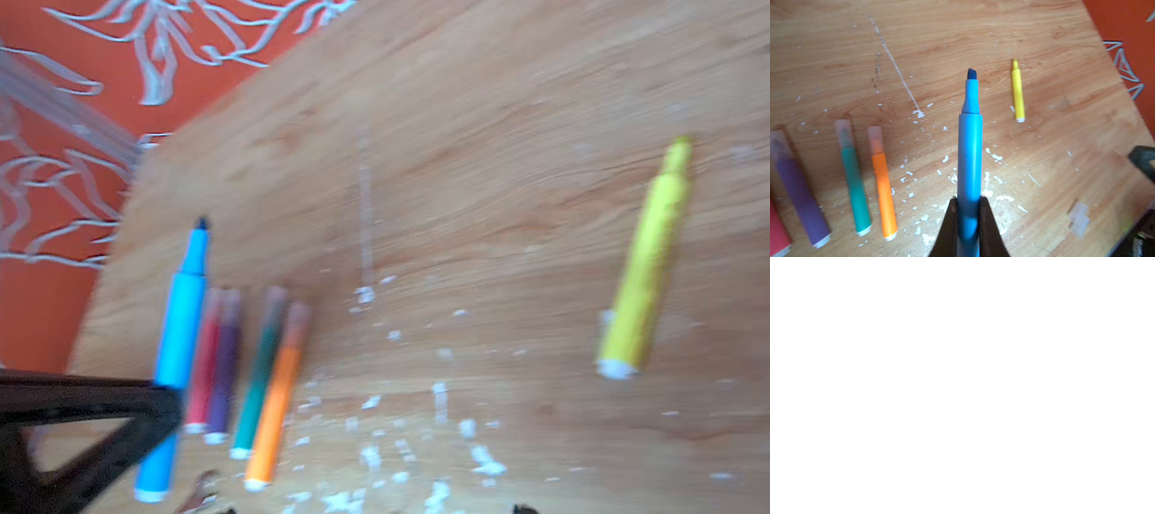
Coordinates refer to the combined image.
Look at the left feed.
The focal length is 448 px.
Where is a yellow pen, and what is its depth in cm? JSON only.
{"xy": [644, 277], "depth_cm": 21.3}
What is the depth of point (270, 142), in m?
0.53
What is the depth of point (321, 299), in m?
0.37
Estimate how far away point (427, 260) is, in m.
0.32
